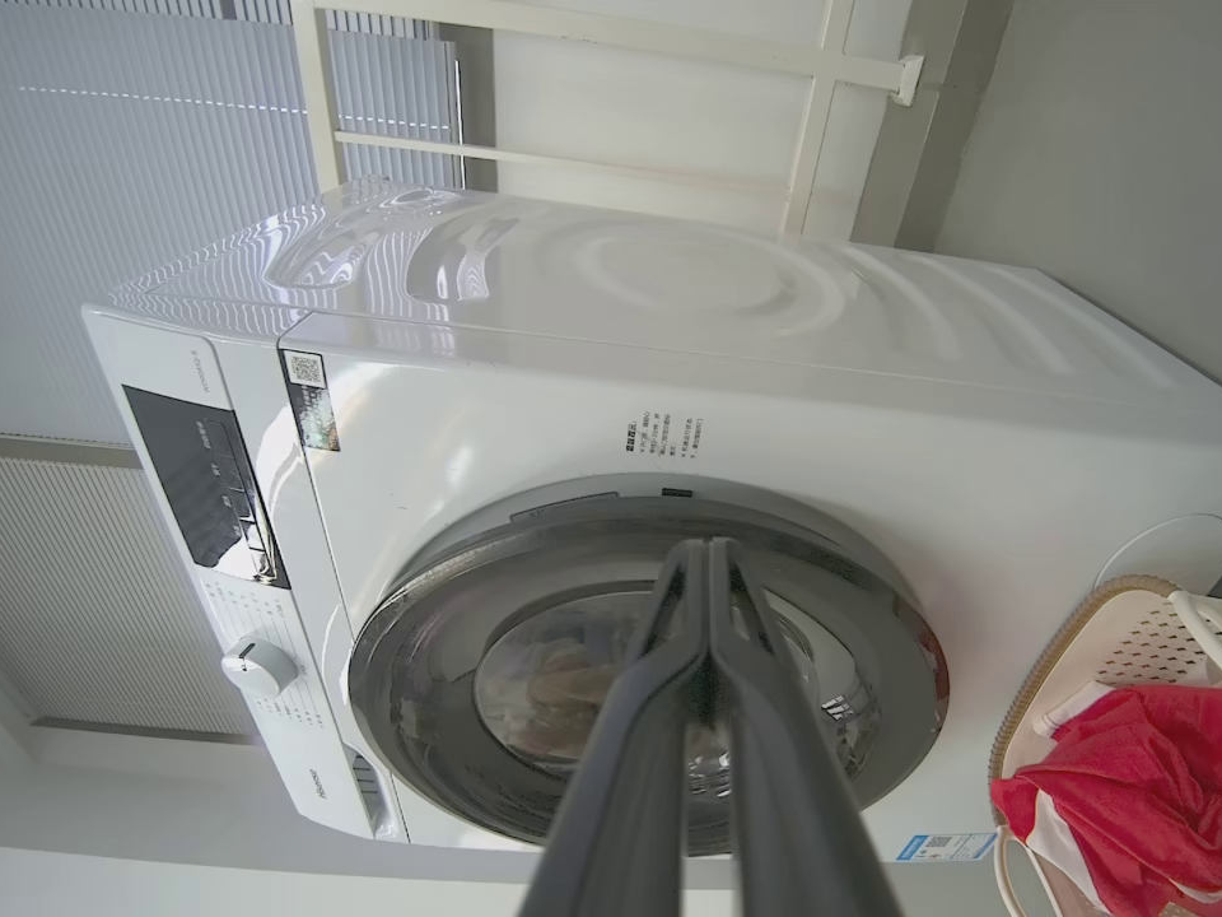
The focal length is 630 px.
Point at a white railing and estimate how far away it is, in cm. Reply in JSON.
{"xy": [821, 61], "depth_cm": 98.6}
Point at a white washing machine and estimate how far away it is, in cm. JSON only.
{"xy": [470, 390], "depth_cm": 37.5}
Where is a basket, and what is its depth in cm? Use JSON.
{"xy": [1143, 632], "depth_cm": 45.3}
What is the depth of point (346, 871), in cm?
166.3
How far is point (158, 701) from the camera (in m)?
1.814
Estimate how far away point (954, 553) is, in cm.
44.2
